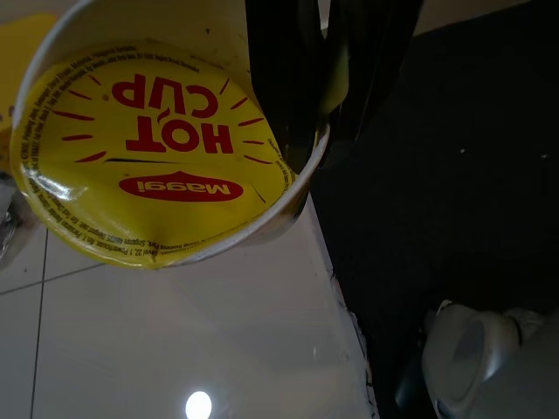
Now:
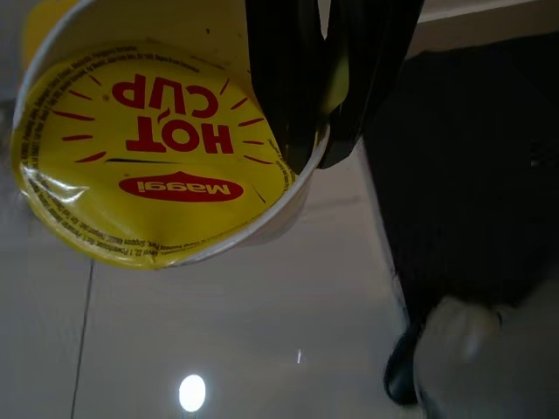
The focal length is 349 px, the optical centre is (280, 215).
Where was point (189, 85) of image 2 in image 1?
moved
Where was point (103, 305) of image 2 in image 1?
[54, 332]
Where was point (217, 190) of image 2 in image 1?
moved
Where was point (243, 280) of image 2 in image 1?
[183, 296]
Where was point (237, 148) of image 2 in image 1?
moved
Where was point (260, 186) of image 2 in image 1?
moved
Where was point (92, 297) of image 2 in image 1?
[44, 325]
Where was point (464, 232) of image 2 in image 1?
[390, 232]
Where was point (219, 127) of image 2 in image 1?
moved
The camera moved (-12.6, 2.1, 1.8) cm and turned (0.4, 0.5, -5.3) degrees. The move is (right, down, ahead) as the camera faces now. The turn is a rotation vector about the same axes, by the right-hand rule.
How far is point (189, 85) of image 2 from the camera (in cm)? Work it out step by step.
In image 1: it moved, so can't triangulate
Depth by eye ≈ 13.2 cm
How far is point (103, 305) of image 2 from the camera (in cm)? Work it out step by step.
In image 1: (54, 332)
Lens distortion: small
With the camera's turn undone = (54, 332) rotated by (-0.4, -0.5, 5.3) degrees = (39, 314)
Parallax in x = 39 − 103 = -64 px
Pixels from centre = 39 − 280 = -241 px
Depth = (focal length × move right − pixels from centre × move ahead) ÷ parallax = (349 × (-12.6) − (-241) × 1.8) ÷ (-64) = (-4397.4 − (-433.8)) ÷ (-64) = -3963.6 ÷ (-64) = 61.9 cm
